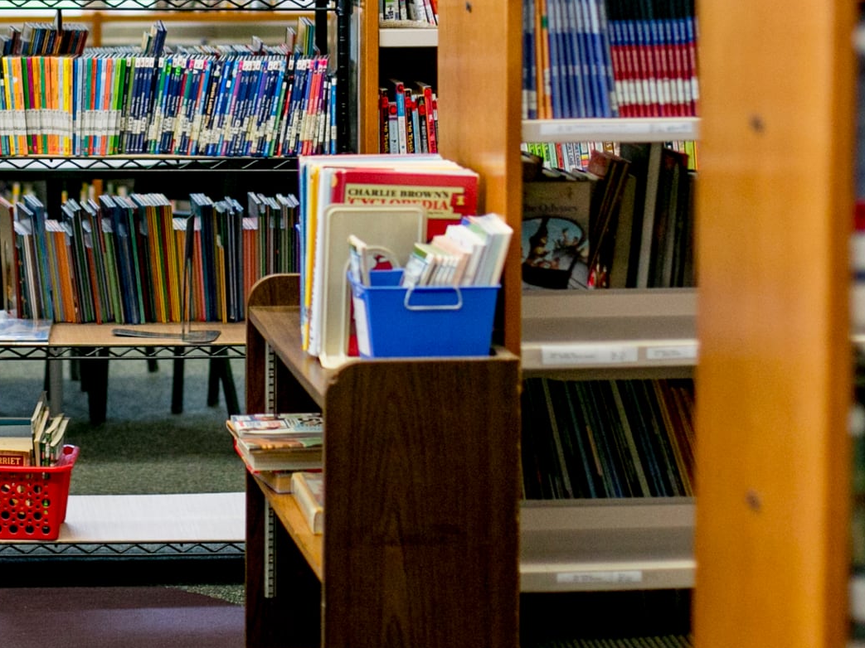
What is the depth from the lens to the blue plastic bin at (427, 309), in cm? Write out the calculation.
Edges: (353, 308), (493, 326)
True size across the line of sight ≈ 20.8 cm
Apparent size = √((493 − 353)² + (326 − 308)²) = 141 px
Focal length ≈ 2190 px
Distance from the camera = focal length × true size / apparent size = 2190 × 20.8 / 141 = 323.1 cm
